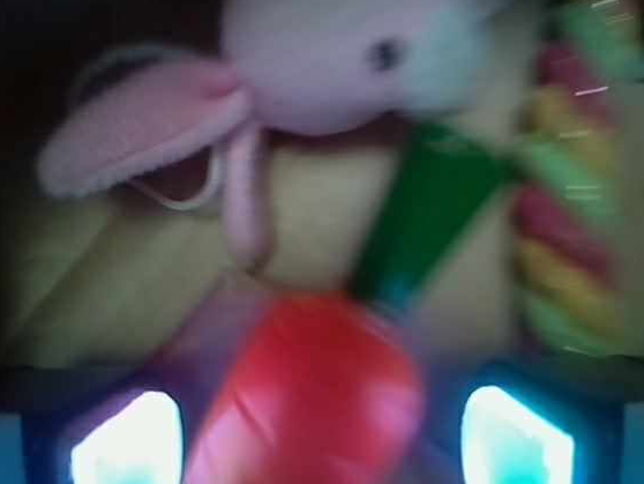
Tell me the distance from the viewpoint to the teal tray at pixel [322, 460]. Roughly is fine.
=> I can't see the teal tray here.
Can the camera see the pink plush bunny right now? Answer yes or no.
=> Yes
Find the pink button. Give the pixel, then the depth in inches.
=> The camera can't see the pink button from here.
